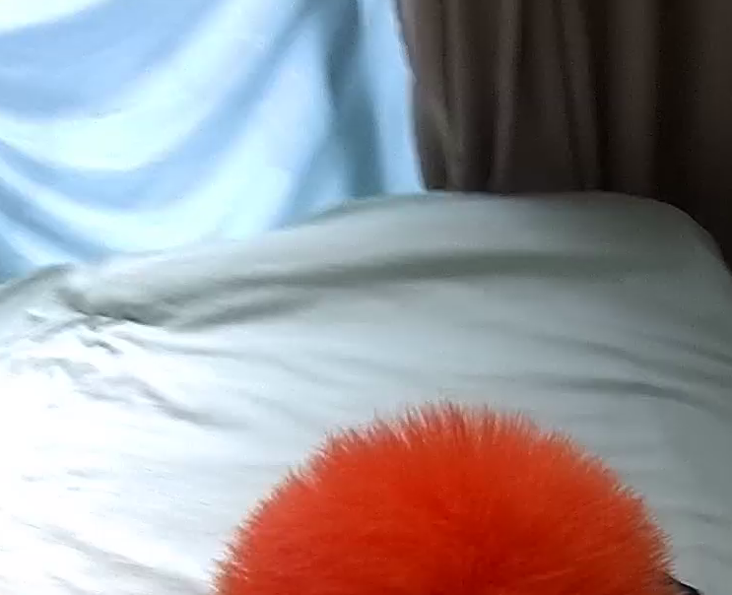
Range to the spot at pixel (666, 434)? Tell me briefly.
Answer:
Around 45.3 centimetres.
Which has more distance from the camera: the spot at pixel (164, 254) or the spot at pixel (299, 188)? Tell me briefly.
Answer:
The spot at pixel (299, 188) is the farther one.
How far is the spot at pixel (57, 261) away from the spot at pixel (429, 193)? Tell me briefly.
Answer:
roughly 83.3 centimetres
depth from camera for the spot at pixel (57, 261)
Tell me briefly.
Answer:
Somewhere near 116.5 centimetres.
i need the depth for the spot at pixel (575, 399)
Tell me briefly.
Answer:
It's roughly 50.4 centimetres from the lens.
